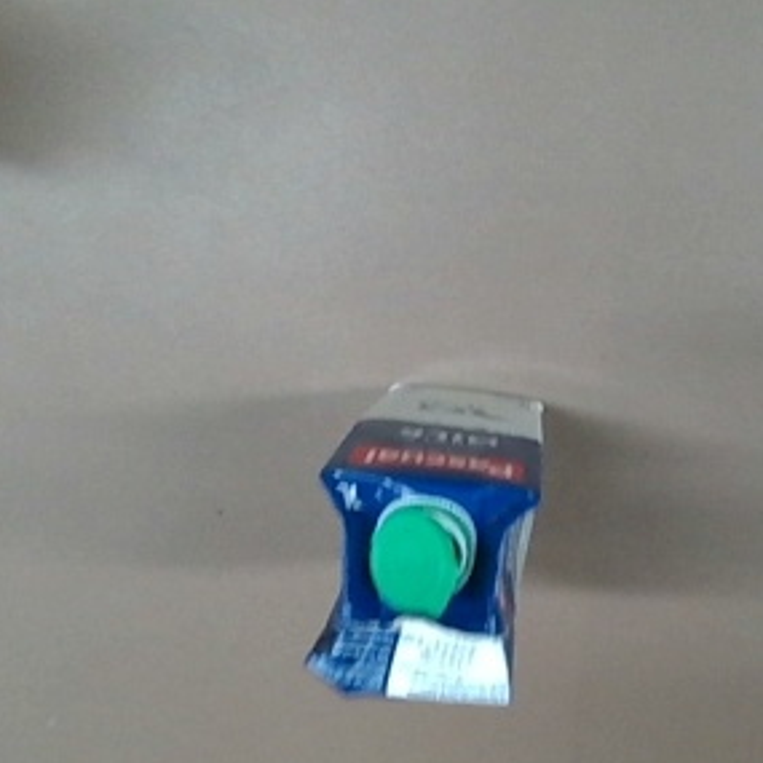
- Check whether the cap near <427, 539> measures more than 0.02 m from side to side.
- yes
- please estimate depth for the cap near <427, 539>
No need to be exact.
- 0.32 m
